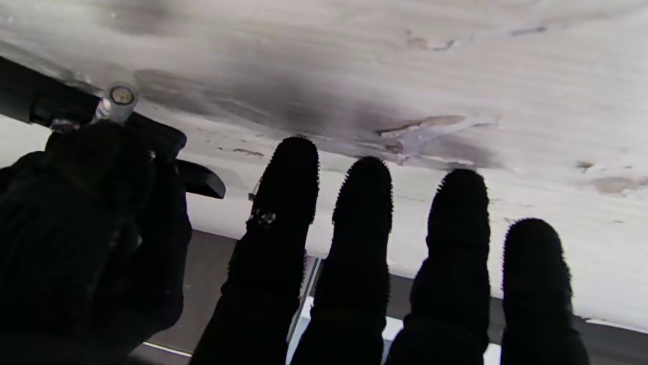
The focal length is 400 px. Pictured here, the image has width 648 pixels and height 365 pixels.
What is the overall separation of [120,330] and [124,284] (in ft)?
0.053

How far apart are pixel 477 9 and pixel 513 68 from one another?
1.9 centimetres

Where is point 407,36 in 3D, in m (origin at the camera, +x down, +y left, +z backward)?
(-0.030, -0.017, -0.082)

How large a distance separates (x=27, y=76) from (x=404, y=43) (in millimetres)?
131

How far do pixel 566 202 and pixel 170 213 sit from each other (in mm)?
150

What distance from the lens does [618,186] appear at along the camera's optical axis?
0.128 m

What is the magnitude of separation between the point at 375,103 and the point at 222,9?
0.154 ft

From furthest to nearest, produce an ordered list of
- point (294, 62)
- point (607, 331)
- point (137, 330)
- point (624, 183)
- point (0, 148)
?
point (607, 331), point (0, 148), point (137, 330), point (624, 183), point (294, 62)

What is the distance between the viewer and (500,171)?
0.136m

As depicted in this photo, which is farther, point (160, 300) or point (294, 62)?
point (160, 300)

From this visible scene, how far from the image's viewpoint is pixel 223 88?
0.120 metres

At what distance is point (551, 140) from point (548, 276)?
0.125ft

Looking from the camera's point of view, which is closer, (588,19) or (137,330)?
(588,19)

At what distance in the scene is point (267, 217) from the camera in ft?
0.356

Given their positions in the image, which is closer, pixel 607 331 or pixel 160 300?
pixel 160 300

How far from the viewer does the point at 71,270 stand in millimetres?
63

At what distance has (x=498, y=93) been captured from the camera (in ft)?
0.309

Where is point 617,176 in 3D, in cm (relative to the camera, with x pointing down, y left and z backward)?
(-0.2, -8.7, -12.2)

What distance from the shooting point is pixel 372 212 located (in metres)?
0.117

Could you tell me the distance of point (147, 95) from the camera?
136mm

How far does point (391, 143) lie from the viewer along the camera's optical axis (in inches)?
5.22

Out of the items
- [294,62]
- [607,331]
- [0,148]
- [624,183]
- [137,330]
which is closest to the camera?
[294,62]

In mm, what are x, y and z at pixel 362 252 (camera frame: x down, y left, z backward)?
(19, -11, -114)
